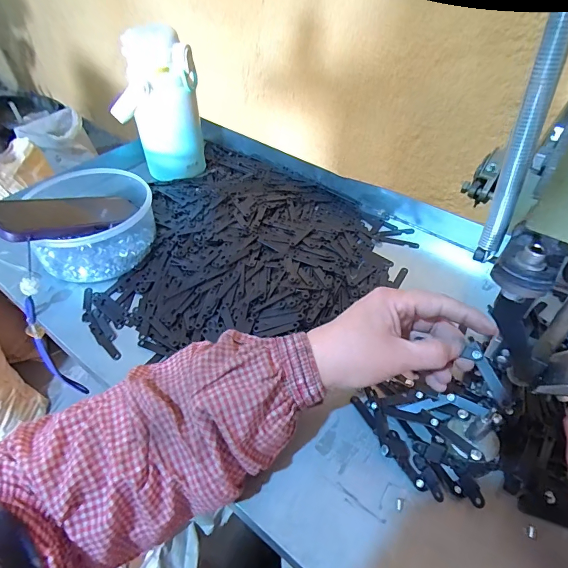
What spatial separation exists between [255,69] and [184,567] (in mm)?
1512

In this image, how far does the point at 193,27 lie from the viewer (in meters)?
1.545

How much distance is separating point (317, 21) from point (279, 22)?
0.164 meters

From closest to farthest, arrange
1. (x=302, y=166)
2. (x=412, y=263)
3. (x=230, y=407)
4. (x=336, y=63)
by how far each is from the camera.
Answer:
1. (x=230, y=407)
2. (x=412, y=263)
3. (x=302, y=166)
4. (x=336, y=63)

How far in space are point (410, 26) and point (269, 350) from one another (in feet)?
3.709

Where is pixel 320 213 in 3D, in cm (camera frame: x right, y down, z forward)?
(5.1, -9.9, 54.4)

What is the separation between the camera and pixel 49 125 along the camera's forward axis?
209.0 cm

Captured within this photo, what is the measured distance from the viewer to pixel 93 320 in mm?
420

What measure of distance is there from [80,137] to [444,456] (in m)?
2.289

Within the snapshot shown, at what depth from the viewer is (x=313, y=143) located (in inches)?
58.89

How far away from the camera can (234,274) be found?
0.441 m

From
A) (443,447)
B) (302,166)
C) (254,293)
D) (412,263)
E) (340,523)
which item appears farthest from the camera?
(302,166)

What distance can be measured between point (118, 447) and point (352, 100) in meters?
1.322

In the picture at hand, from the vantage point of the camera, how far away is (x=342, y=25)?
3.868ft

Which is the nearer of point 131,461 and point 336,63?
point 131,461

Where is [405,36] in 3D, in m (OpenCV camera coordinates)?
(0.337, -0.684, 1.079)

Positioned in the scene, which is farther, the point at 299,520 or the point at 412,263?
the point at 412,263

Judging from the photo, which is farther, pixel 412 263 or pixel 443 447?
pixel 412 263

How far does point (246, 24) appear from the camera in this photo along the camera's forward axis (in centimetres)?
139.7

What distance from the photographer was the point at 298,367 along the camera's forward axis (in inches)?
11.04

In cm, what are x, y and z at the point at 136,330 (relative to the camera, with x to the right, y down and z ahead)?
(-15.4, 4.8, 40.9)

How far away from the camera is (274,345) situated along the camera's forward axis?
0.296 metres

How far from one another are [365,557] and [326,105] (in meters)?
1.381
